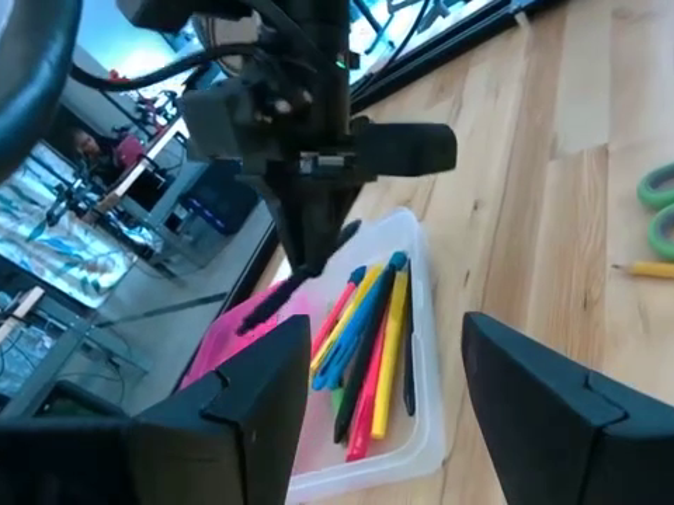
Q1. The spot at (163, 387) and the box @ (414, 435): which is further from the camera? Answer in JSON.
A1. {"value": "spot at (163, 387)"}

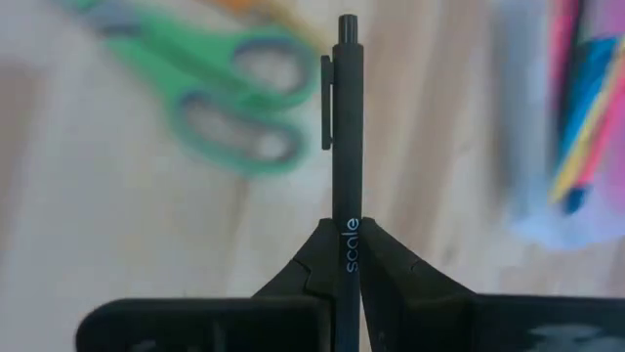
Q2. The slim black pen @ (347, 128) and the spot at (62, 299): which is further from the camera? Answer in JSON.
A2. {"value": "spot at (62, 299)"}

